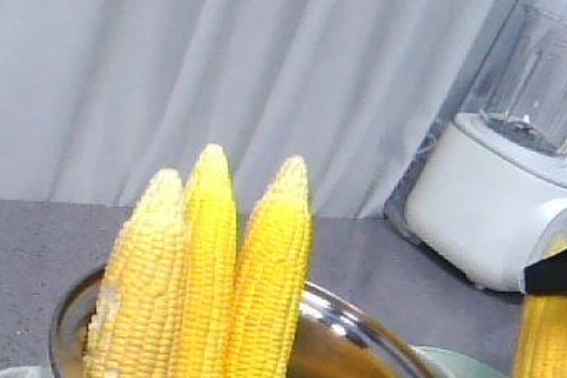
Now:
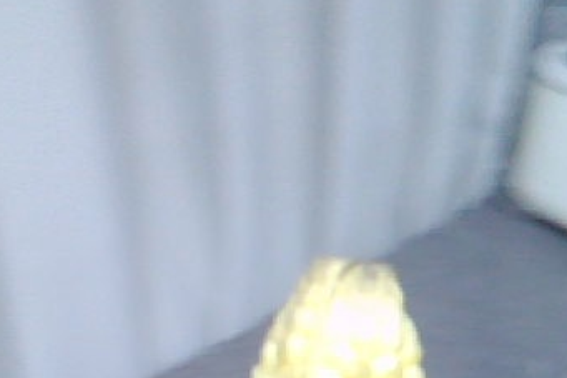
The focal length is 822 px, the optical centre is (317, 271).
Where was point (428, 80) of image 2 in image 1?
[367, 84]
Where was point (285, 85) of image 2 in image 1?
[259, 12]
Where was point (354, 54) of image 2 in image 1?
[319, 21]
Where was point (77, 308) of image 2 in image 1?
[34, 89]
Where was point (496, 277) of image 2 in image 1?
[371, 264]
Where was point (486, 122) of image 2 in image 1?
[402, 150]
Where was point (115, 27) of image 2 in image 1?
out of view
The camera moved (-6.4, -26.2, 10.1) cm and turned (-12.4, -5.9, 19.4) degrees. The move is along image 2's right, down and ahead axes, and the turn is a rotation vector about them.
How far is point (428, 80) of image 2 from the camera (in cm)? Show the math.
Same point in image 1: (367, 84)
Lens distortion: small
Corrected for the turn = (367, 84) rotated by (12.4, 5.9, -19.4) degrees = (356, -137)
Shift in y = -137 - 80 = -217 px
Pixels from centre = -137 - 271 = -408 px
Depth = (focal length * move down - pixels from centre * move ahead) / shift = (822 * (-26.2) - (-408) * 10.1) / (-217) = (-21536.4 - (-4120.8)) / (-217) = -17415.6 / (-217) = 80.3 cm
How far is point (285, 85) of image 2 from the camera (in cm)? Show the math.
Same point in image 1: (259, 12)
Lens distortion: small
Corrected for the turn = (259, 12) rotated by (12.4, 5.9, -19.4) degrees = (219, -171)
Shift in y = -171 - 85 = -256 px
Pixels from centre = -171 - 271 = -442 px
Depth = (focal length * move down - pixels from centre * move ahead) / shift = (822 * (-26.2) - (-442) * 10.1) / (-256) = (-21536.4 - (-4464.2)) / (-256) = -17072.2 / (-256) = 66.7 cm
